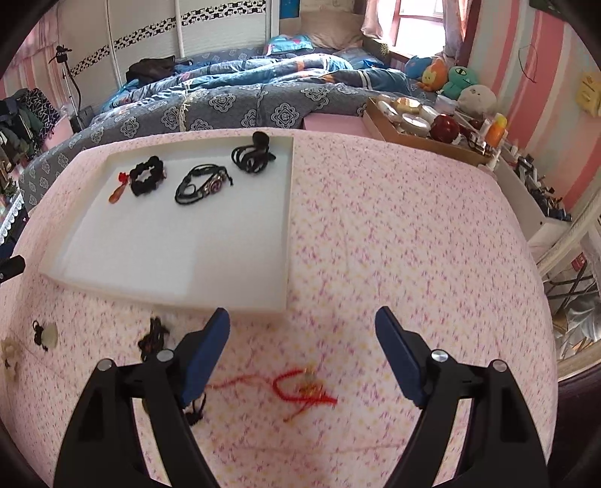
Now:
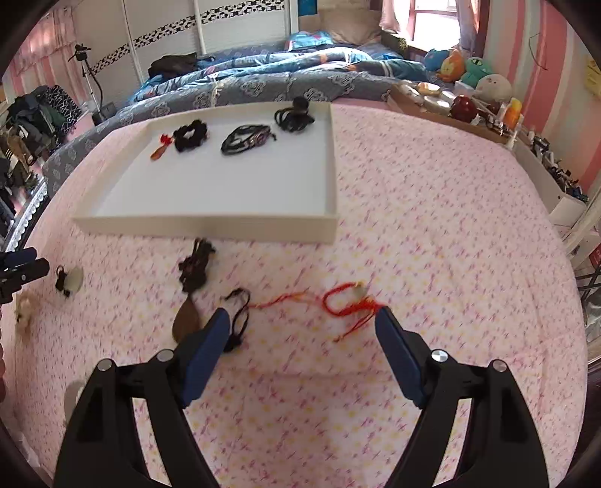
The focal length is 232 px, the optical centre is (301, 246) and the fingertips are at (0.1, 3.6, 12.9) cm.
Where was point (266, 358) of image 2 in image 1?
[225, 432]
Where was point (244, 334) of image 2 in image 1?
[204, 410]
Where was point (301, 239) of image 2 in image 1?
[251, 321]
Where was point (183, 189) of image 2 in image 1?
[138, 247]
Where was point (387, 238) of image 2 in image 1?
[343, 314]
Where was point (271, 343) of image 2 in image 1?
[228, 419]
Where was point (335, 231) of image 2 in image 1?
[286, 309]
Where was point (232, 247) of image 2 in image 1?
[186, 322]
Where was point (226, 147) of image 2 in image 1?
[180, 195]
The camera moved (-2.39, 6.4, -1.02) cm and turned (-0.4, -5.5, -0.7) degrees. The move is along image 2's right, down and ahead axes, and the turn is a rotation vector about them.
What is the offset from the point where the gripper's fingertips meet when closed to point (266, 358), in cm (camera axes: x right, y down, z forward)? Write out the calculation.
Same point in image 1: (225, 432)
Lens distortion: too large to triangulate
Depth by eye ≈ 14.3 cm
Right of the camera ≈ -2.3 cm
Down from the camera ≈ 7.6 cm
Offset = (right, down, depth) - fingertips = (-2.3, 7.6, 14.3) - (0.1, 3.6, 12.9) = (-2.4, 4.0, 1.4) cm
Between the fingers? no
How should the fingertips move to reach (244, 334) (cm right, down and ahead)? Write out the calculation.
Same point in image 1: (204, 410)
Lens distortion: too large to triangulate
Depth by eye ≈ 15.3 cm
Right of the camera ≈ -4.0 cm
Down from the camera ≈ 6.3 cm
Offset = (right, down, depth) - fingertips = (-4.0, 6.3, 15.3) - (0.1, 3.6, 12.9) = (-4.1, 2.7, 2.4) cm
Between the fingers? no
